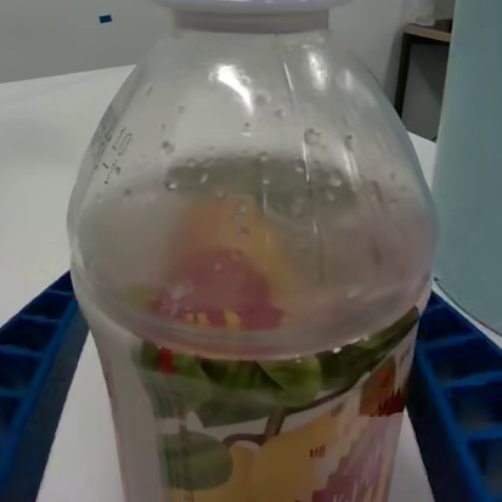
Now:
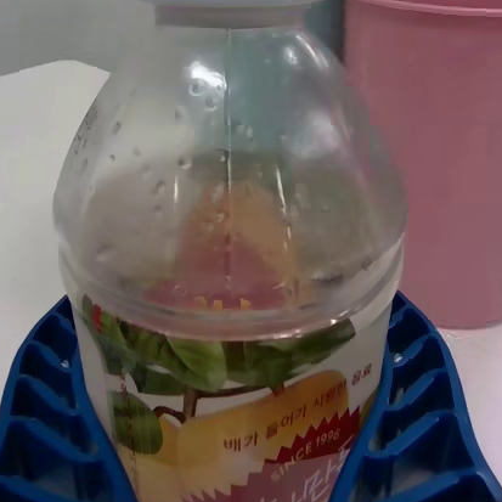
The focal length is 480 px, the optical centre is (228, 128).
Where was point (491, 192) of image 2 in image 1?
out of view
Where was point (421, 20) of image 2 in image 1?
out of view
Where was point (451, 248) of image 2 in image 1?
out of view
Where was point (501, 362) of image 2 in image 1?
out of view
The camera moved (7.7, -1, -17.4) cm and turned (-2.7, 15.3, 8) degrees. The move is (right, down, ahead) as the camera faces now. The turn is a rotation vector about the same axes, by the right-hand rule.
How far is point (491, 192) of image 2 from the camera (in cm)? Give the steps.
Match in image 1: out of view, so can't triangulate
Depth ~ 27.6 cm
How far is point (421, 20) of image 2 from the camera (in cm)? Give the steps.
Match in image 1: out of view, so can't triangulate
Depth ~ 25.1 cm
